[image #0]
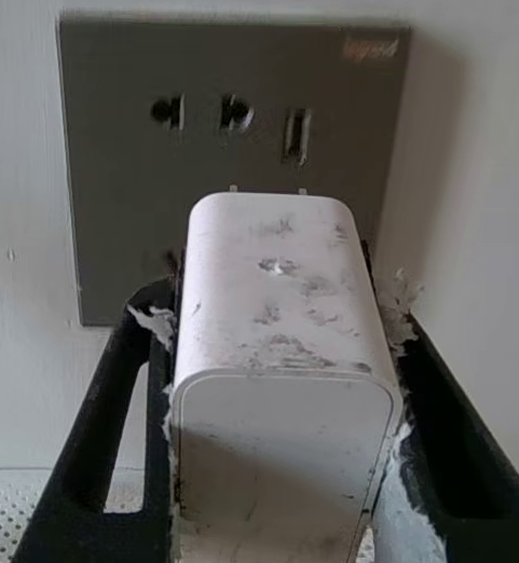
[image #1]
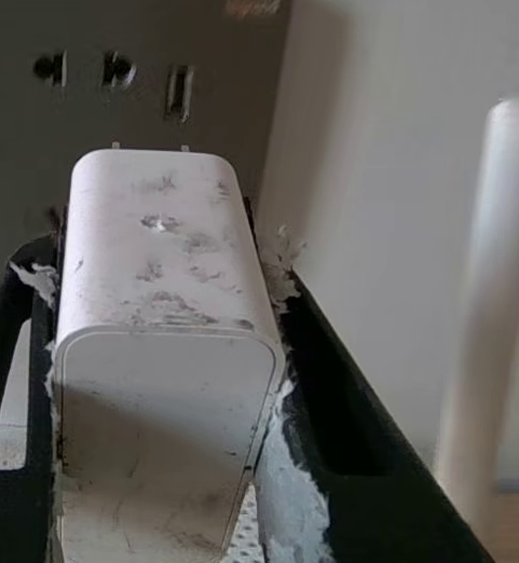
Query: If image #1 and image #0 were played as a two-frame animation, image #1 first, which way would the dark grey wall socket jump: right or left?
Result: right
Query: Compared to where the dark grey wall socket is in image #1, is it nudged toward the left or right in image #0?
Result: right
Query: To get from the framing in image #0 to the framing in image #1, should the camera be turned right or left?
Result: right
